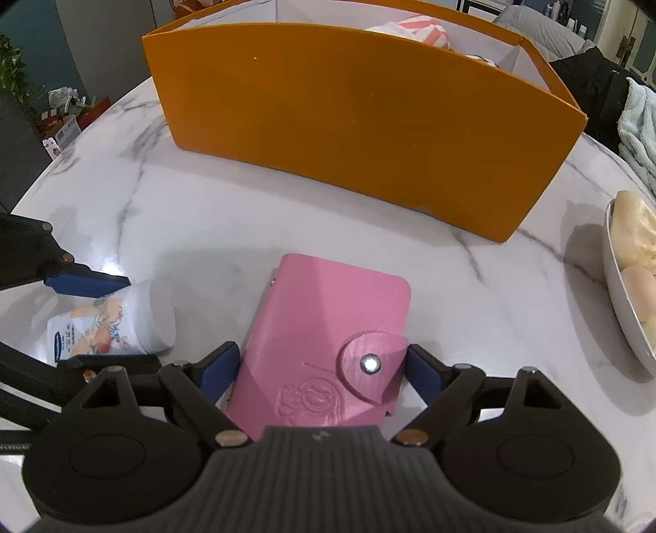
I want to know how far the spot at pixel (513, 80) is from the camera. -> 10.2 cm
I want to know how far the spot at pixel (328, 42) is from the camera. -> 12.4 cm
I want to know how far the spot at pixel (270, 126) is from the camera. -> 18.7 cm
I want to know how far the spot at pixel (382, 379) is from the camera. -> 12.1 cm
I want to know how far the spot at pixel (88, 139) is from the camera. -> 27.2 cm
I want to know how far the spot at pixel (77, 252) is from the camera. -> 18.6 cm
